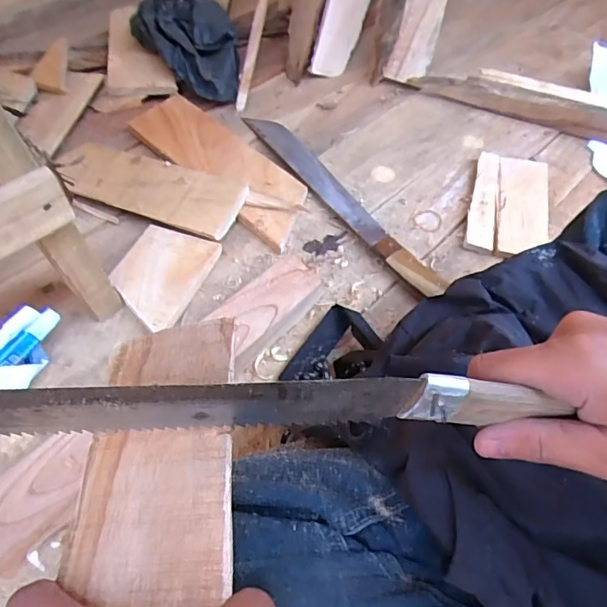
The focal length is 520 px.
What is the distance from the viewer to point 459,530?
235 millimetres

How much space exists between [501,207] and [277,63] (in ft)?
1.499

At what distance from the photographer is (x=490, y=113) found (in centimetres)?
79.9

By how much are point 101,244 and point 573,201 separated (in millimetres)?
617

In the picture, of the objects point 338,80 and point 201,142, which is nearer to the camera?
point 201,142

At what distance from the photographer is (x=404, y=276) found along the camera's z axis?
58.9 cm

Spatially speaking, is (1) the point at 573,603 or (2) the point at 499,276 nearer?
(1) the point at 573,603

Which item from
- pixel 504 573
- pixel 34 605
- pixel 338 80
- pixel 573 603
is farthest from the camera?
pixel 338 80

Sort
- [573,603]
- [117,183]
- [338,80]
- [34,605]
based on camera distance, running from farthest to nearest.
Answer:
[338,80], [117,183], [573,603], [34,605]

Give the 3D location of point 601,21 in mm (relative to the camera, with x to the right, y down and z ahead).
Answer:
(587, -555, 1007)

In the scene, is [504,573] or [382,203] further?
[382,203]

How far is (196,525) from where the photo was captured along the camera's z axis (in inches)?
8.27

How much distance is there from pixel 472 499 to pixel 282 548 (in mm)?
94

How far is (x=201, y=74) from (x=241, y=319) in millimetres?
417

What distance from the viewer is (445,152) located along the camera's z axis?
0.749 metres

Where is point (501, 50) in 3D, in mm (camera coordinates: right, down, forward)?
(356, -454, 919)

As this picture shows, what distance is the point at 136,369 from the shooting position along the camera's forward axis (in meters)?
0.259

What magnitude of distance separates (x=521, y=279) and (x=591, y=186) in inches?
16.56

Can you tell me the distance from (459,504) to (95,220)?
55.1cm

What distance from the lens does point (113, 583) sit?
0.685 ft

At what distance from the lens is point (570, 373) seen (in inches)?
8.18

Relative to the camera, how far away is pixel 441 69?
0.881 metres

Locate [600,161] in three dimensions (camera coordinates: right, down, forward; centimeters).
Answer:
(44.4, -21.2, 76.8)
